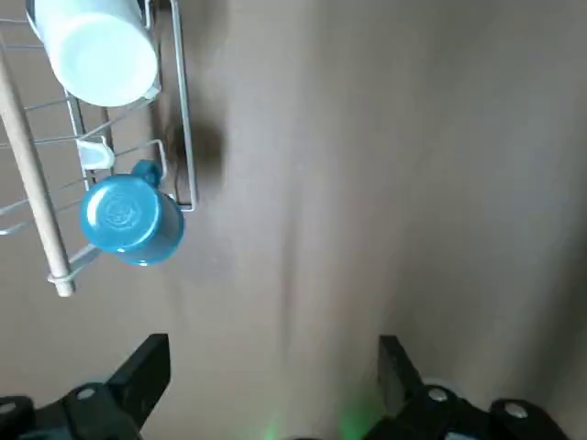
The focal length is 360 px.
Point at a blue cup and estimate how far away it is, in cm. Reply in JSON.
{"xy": [131, 220], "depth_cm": 28.4}
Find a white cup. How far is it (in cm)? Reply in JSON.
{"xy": [98, 46], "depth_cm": 22.1}
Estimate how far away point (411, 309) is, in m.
0.50
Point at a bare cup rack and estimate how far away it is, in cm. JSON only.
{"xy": [64, 266], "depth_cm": 28.6}
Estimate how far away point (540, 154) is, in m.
0.40
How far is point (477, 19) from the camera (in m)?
0.34
